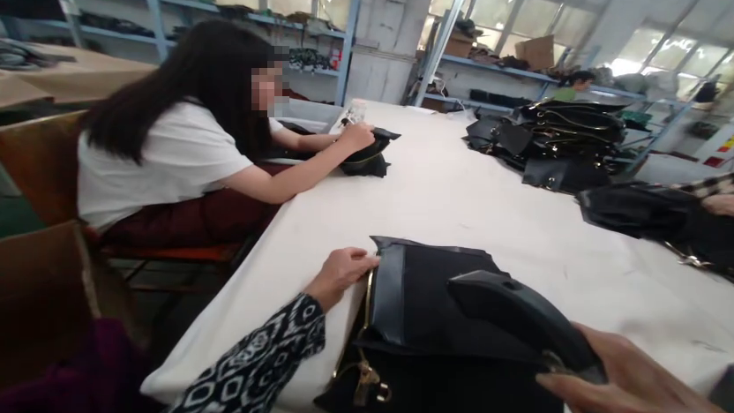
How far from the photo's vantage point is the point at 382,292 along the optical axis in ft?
1.32

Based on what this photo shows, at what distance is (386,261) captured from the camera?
1.487 feet

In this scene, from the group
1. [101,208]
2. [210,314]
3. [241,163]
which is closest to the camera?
[210,314]

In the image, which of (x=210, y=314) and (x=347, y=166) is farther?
(x=347, y=166)

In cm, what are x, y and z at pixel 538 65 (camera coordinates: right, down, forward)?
(197.0, -215.0, 268.2)

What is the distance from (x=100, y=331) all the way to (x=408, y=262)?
50.2 centimetres

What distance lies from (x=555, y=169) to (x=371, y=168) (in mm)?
760

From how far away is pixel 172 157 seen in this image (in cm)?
63.4

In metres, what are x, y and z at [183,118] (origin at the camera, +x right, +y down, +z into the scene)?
(-0.377, -0.245, 0.581)

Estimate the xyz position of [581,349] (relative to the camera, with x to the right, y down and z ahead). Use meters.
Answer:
(0.172, 0.150, 0.225)

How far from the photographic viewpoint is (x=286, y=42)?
2.97 metres

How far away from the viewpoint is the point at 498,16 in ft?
9.32

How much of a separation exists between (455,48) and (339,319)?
3600 mm

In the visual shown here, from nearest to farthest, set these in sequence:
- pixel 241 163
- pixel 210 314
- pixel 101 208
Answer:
pixel 210 314, pixel 241 163, pixel 101 208

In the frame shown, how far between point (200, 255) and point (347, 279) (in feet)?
2.50

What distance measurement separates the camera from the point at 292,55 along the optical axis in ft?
9.83

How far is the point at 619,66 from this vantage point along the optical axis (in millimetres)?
3343

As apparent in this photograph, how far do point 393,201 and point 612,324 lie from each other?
48.5 cm

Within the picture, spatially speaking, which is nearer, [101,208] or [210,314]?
[210,314]

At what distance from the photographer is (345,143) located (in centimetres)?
67.9

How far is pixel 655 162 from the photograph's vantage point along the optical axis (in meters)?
2.74

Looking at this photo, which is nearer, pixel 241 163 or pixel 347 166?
pixel 241 163

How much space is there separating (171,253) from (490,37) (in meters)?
3.85
